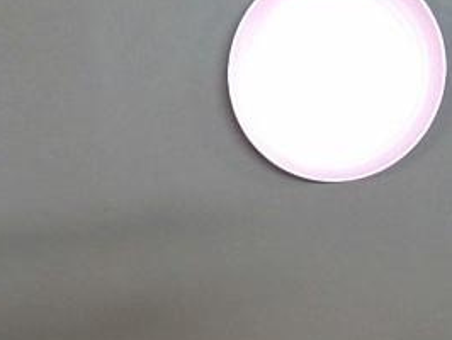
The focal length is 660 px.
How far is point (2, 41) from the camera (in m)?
0.621
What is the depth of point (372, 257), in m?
0.645
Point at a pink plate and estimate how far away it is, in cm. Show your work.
Pixel: (337, 56)
Edge pixels: (228, 71), (446, 71)
Span in the image = 446 - 228 = 218 px
Real span ≈ 19.5 cm
Depth = focal length × real span / span in the image = 660 × 19.5 / 218 = 59.0 cm
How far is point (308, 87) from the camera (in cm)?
60.9
